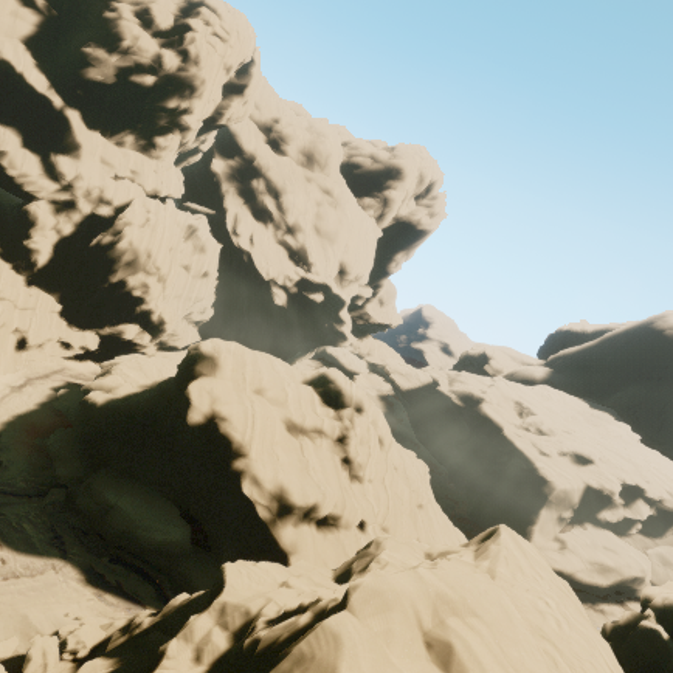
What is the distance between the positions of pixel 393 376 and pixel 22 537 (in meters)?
51.9

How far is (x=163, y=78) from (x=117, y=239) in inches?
637

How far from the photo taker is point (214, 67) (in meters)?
48.4

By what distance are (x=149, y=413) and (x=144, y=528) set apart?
6655 millimetres

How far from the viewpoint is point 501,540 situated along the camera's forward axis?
1640 centimetres

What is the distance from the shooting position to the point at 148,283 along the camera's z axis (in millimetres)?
47544

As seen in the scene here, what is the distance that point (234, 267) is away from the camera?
62.8 m

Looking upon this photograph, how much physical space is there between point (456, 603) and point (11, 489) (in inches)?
959

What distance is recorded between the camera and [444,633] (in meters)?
9.70

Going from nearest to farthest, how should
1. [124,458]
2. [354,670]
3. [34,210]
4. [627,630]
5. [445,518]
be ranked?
[354,670], [627,630], [124,458], [445,518], [34,210]

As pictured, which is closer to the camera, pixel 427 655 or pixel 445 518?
pixel 427 655

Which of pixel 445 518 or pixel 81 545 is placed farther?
pixel 445 518

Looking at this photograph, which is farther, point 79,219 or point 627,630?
point 79,219

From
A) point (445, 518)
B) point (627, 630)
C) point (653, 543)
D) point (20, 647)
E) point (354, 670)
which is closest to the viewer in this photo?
point (354, 670)

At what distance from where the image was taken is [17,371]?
37.6 metres

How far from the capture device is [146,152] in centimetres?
4790

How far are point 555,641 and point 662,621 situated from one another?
1314cm

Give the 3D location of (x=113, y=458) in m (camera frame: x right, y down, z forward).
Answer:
(-12.88, 6.99, 27.26)

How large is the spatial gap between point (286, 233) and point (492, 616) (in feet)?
202

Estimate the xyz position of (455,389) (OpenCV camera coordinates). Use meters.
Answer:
(14.23, 6.65, 62.27)

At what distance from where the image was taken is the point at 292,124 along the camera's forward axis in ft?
262

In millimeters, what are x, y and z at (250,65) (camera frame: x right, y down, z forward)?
(-10127, -30807, 57255)

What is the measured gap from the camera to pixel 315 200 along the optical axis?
72846 mm
